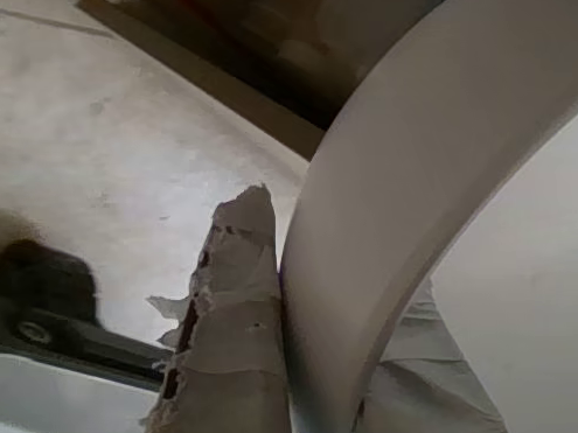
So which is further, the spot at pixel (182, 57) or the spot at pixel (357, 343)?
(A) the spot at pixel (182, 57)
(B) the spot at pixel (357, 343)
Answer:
(A) the spot at pixel (182, 57)
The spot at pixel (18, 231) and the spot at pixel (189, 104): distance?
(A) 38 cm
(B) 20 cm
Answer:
(B) 20 cm
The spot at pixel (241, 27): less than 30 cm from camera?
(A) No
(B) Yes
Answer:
(A) No
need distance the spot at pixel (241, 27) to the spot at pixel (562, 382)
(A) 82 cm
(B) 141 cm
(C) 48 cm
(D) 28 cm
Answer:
(C) 48 cm
